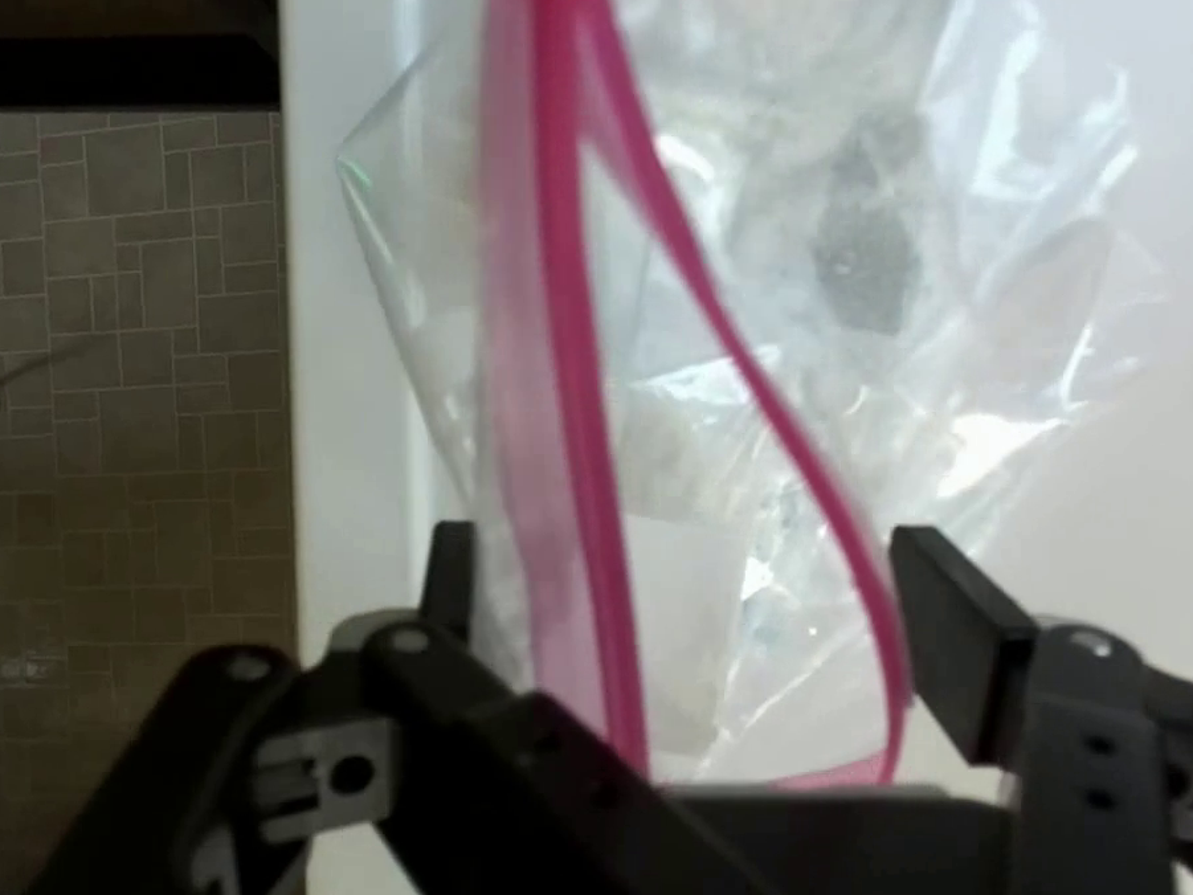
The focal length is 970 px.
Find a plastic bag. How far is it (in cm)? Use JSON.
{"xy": [899, 277], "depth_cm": 23.8}
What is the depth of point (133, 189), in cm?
125.6
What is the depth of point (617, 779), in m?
0.09
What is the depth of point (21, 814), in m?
1.32
